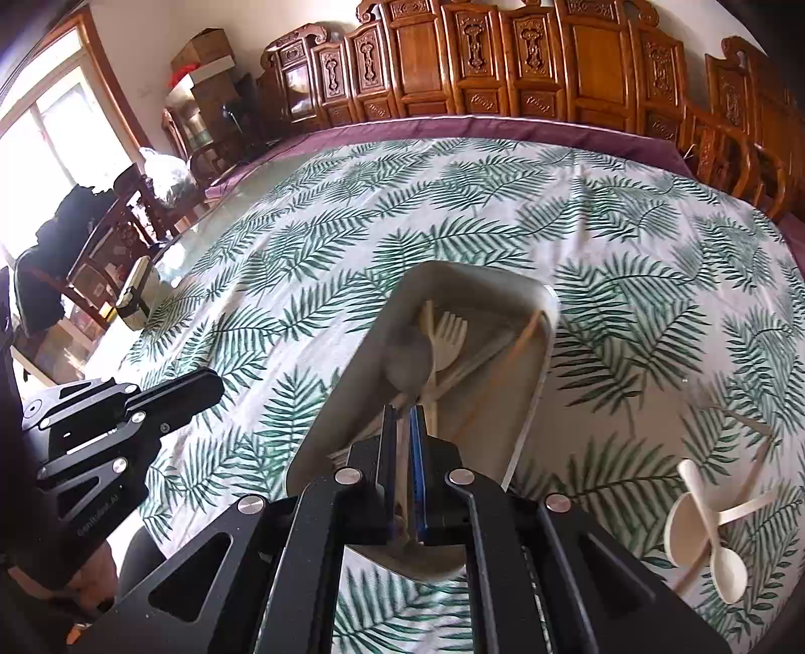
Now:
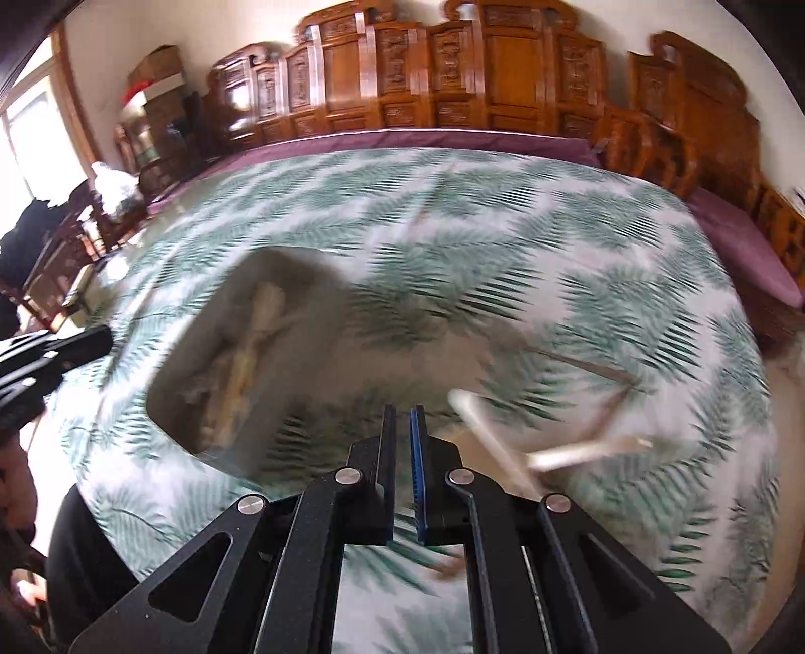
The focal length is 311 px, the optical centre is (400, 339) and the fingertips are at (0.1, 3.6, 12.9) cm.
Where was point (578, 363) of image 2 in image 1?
[741, 419]
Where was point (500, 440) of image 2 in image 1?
[702, 502]
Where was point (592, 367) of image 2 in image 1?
[749, 421]
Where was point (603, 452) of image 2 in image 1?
[756, 503]
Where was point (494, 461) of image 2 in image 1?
[699, 522]
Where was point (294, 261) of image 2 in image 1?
[478, 283]
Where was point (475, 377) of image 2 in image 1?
[681, 437]
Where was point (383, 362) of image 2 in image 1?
[598, 422]
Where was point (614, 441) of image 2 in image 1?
[763, 493]
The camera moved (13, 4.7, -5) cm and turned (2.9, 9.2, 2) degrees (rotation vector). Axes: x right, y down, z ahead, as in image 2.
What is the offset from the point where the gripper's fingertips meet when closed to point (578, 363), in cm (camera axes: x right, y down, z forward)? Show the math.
In image 1: (741, 419)
Lens distortion: too large to triangulate
Depth ≈ 22.8 cm
Right of the camera ≈ 14.8 cm
Down from the camera ≈ 2.0 cm
From the fingertips = (right, down, depth) - fingertips = (14.8, 2.0, 22.8) - (0.1, 3.6, 12.9) = (14.7, -1.6, 9.9) cm
If I closed now, would that point be between the fingertips? no
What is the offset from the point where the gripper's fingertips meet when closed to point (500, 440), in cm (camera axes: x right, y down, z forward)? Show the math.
In image 1: (702, 502)
Lens distortion: too large to triangulate
Depth ≈ 18.7 cm
Right of the camera ≈ 6.5 cm
Down from the camera ≈ 6.6 cm
From the fingertips = (right, down, depth) - fingertips = (6.5, 6.6, 18.7) - (0.1, 3.6, 12.9) = (6.4, 3.0, 5.8) cm
If I closed now, would that point be between the fingertips? no
